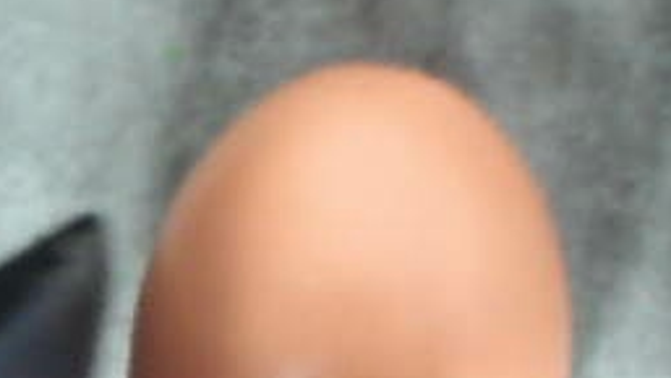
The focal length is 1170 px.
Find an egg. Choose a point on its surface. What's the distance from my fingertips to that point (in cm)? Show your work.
Where the fingertips would meet: at (424, 244), depth ≈ 13.4 cm
Egg: at (345, 334), depth ≈ 10.3 cm
Ahead = object depth - fingertip depth = 10.3 - 13.4 = -3.1 cm
Right of the fingertips ≈ -0.7 cm
Down from the fingertips ≈ 0.2 cm
Straight-line distance = √(ahead² + right² + down²) = √((-3.1)² + (-0.7)² + 0.2²) = 3.2 cm
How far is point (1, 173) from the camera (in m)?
0.144
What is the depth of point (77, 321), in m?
0.116
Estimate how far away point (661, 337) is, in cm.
13.7
